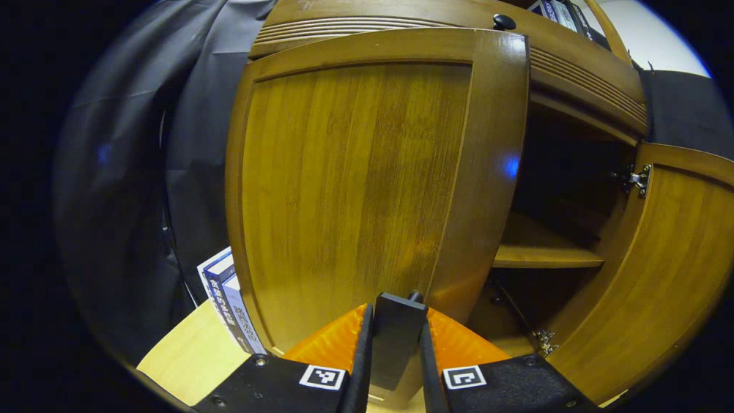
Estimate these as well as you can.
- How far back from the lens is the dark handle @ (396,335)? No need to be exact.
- Roughly 4 inches.
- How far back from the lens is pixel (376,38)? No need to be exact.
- Roughly 5 inches.
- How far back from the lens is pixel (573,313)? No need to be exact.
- Roughly 10 inches.
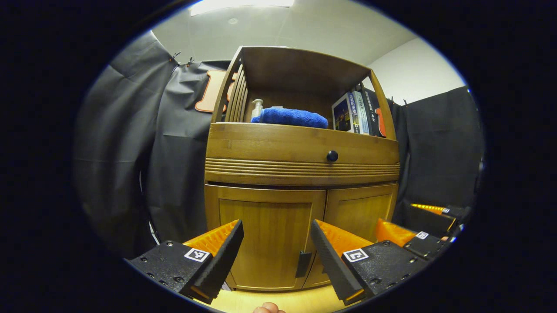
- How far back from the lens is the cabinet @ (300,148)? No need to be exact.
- Roughly 11 inches.
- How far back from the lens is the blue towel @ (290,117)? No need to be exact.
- Roughly 13 inches.
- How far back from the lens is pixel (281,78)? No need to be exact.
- Roughly 23 inches.
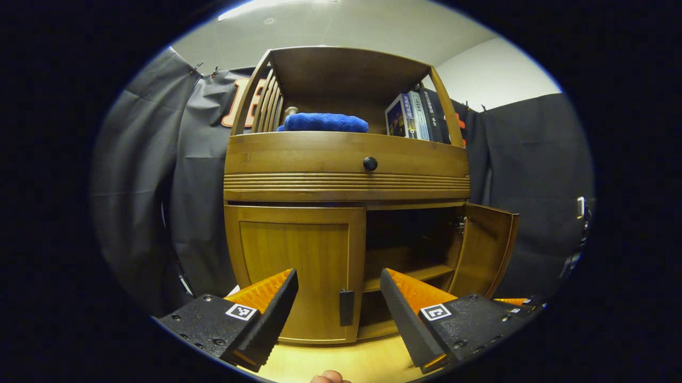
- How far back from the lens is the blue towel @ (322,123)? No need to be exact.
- Roughly 12 inches.
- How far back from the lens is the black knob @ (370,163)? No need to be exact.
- Roughly 11 inches.
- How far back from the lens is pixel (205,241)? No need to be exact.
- Roughly 19 inches.
